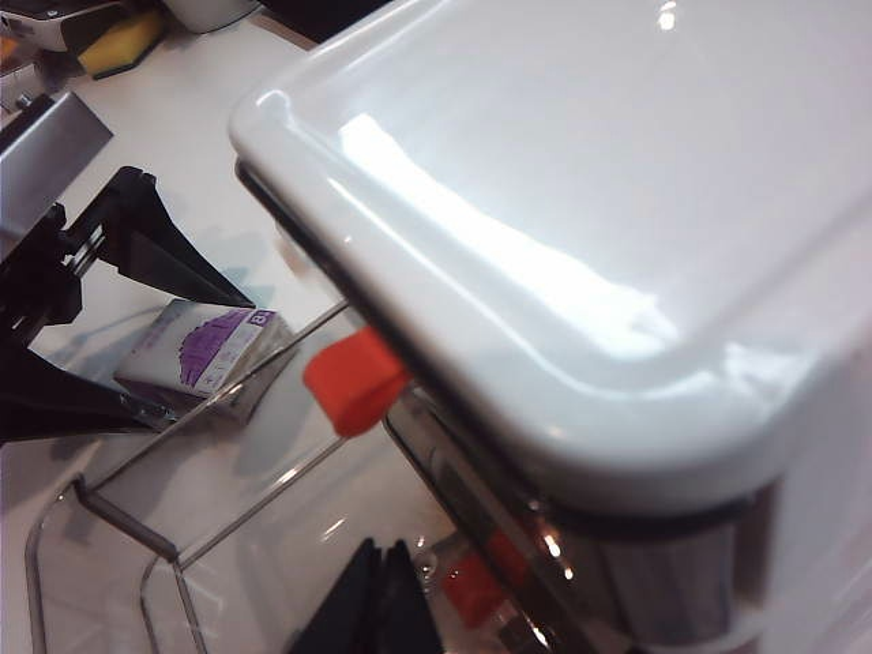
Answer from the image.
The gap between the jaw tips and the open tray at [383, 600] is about 0.007 metres.
